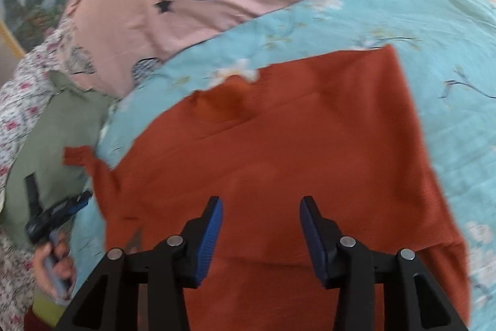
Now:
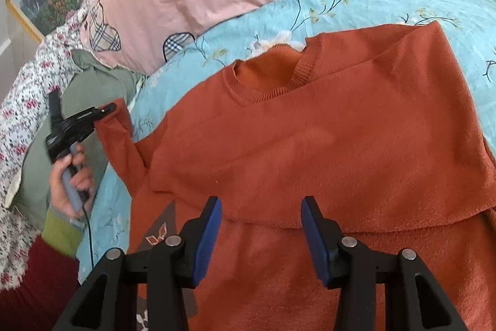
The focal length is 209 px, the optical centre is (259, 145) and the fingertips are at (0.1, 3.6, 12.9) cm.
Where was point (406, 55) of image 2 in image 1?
[353, 85]
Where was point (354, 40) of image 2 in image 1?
[303, 70]
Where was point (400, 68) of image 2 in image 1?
[347, 99]
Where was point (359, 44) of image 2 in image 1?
[308, 74]
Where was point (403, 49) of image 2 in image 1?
[350, 78]
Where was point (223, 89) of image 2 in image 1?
[182, 120]
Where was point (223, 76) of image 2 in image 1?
[183, 106]
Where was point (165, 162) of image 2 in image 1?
[134, 189]
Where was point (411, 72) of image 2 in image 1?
[358, 103]
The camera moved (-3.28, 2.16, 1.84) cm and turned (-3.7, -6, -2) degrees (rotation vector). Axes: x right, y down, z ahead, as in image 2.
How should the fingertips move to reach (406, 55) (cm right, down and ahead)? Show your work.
In image 1: (353, 85)
Lens distortion: too large to triangulate
Estimated depth ≈ 16.6 cm
Right of the camera ≈ 15.6 cm
Down from the camera ≈ -9.5 cm
Offset = (right, down, depth) − fingertips = (15.6, -9.5, 16.6) − (0.1, 3.6, 12.9) = (15.5, -13.1, 3.7) cm
Would the fingertips close on that exact spot? no
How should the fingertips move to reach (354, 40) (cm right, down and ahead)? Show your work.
In image 1: (303, 70)
Lens distortion: too large to triangulate
Estimated depth ≈ 21.6 cm
Right of the camera ≈ 11.8 cm
Down from the camera ≈ -13.0 cm
Offset = (right, down, depth) − fingertips = (11.8, -13.0, 21.6) − (0.1, 3.6, 12.9) = (11.7, -16.6, 8.7) cm
Would the fingertips close on that exact spot? no
